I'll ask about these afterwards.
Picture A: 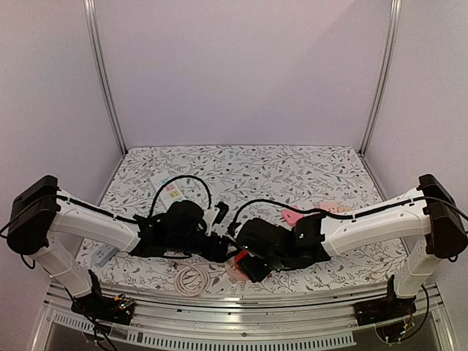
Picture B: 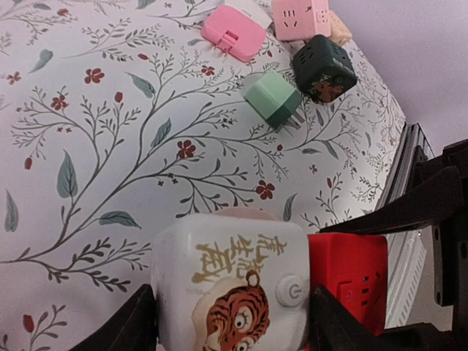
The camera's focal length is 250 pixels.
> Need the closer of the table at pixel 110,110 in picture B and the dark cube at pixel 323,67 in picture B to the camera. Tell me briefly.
The closer one is the table.
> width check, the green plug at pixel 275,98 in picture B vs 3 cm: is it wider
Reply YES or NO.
YES
